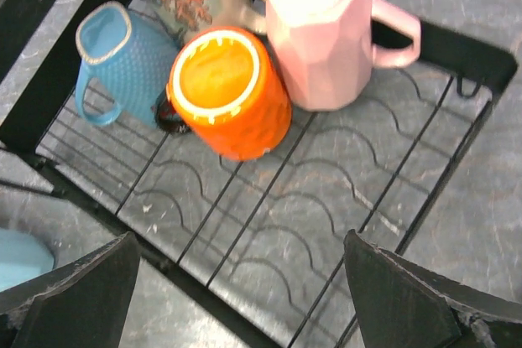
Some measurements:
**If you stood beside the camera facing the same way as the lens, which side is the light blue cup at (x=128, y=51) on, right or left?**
left

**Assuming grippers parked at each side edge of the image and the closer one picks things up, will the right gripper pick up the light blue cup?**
no

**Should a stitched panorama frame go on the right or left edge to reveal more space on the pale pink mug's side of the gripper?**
right

